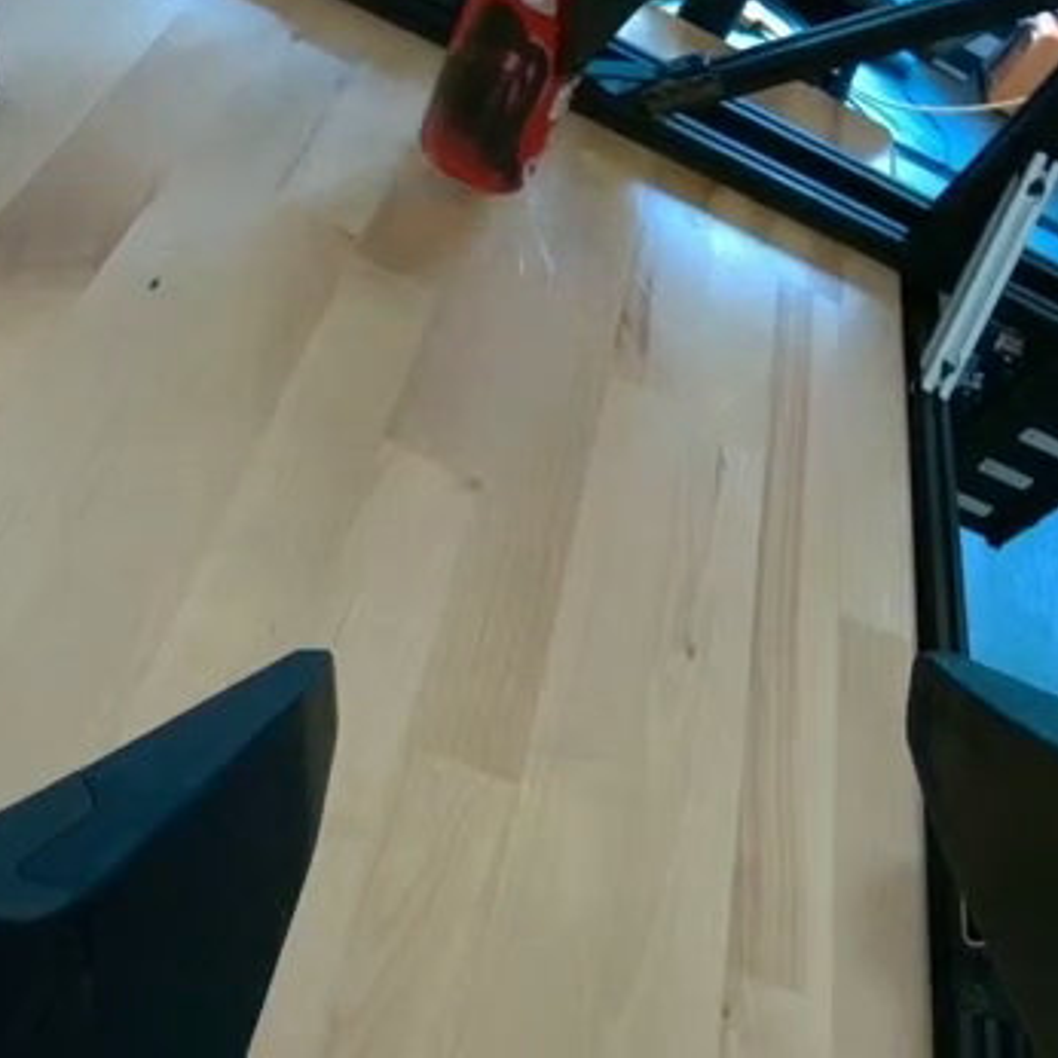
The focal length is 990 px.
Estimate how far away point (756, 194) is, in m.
0.645
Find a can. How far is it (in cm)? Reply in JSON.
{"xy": [503, 90], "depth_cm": 48.8}
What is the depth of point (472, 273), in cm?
51.1
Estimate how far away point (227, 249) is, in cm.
45.8
